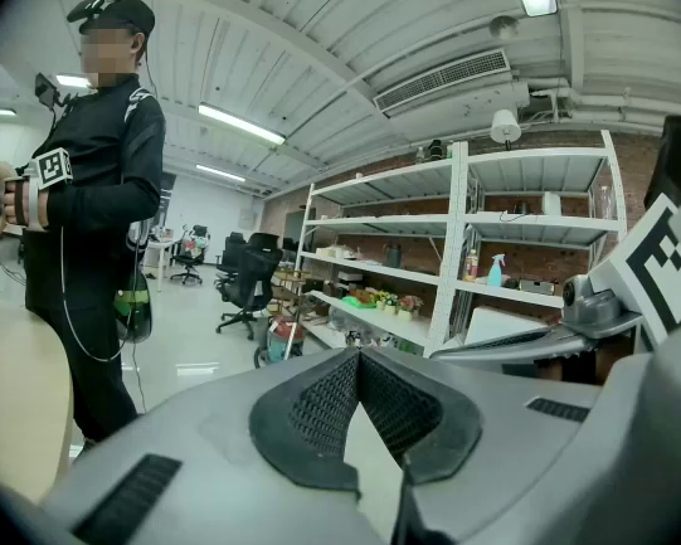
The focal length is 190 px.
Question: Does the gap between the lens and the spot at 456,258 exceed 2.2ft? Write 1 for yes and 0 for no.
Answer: 1

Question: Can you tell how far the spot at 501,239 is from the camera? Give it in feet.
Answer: 4.0

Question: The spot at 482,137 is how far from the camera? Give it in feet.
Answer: 4.0

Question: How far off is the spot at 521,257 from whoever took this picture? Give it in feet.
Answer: 3.7

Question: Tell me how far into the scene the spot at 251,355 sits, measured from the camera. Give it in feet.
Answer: 5.3

